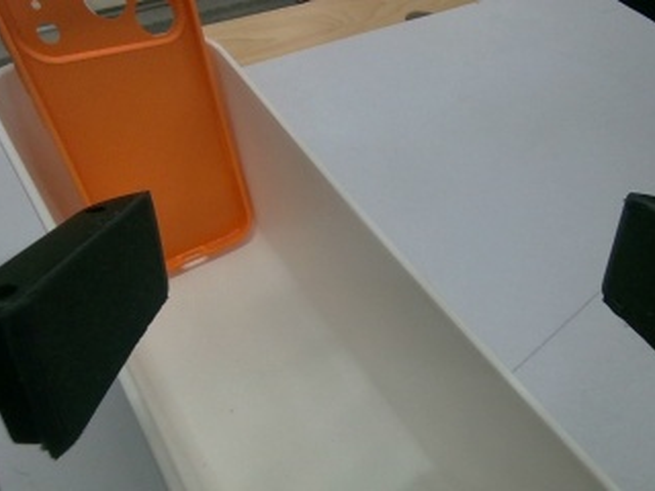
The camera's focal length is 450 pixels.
The camera is separated from the long white bin at column 373, row 297 by 18.0 cm.
Between point column 525, row 455 and the orange phone case at column 127, row 123, the greater distance from the camera belongs to the orange phone case at column 127, row 123.
In this image, the depth of point column 306, row 217 is roughly 20.2 cm.
Looking through the camera, point column 606, row 138 is about 36.3 cm away.
Measured from the camera, point column 455, row 440 is 17.3 cm away.
In terms of distance to the camera, between point column 592, row 46 and point column 217, row 127 the larger belongs to point column 592, row 46.
